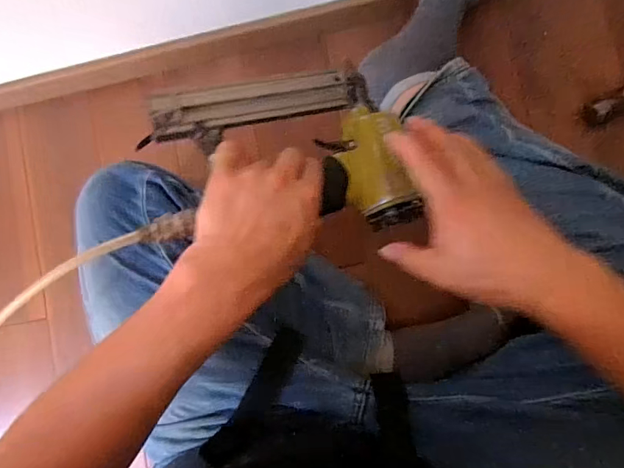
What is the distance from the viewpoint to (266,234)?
315 millimetres

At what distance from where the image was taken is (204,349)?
30.3 centimetres

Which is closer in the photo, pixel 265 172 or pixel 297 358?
pixel 265 172

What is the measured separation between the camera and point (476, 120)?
51.0 centimetres

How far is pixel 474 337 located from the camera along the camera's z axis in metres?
0.519

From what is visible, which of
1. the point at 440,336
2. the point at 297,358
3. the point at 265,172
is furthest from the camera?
the point at 440,336

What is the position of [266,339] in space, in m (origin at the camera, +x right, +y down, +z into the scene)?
(-0.049, 0.113, 0.463)

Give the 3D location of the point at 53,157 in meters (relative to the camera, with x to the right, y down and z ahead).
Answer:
(-0.414, -0.122, 0.675)

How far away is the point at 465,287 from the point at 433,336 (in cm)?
22.1

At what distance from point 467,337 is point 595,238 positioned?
171 millimetres

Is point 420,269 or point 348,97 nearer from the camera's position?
point 420,269

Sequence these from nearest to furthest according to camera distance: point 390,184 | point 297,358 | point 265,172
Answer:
point 265,172 < point 390,184 < point 297,358

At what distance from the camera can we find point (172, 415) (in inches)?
17.78

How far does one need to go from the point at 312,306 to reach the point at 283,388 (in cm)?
12.5

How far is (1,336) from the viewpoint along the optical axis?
0.600 meters

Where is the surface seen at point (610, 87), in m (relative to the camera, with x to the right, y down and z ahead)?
(0.390, -0.192, 0.590)

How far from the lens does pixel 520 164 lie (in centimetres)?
48.6

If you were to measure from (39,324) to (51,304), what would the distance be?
3.3 cm

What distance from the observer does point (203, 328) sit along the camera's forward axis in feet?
0.973

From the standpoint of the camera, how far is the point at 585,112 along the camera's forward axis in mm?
593

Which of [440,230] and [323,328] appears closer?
[440,230]

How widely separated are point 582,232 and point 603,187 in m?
0.055

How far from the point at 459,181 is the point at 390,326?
0.264 meters
